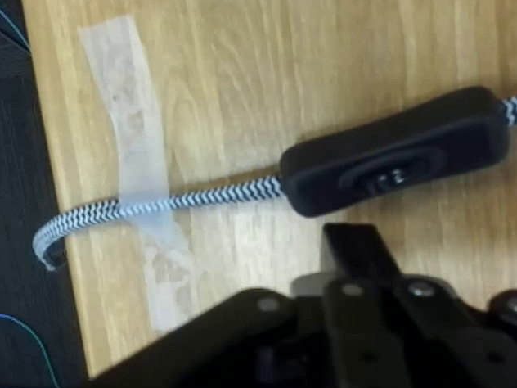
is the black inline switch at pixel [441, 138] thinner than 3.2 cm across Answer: yes
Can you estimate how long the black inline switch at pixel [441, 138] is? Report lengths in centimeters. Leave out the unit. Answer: 6
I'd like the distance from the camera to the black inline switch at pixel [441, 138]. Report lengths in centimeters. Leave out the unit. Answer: 14
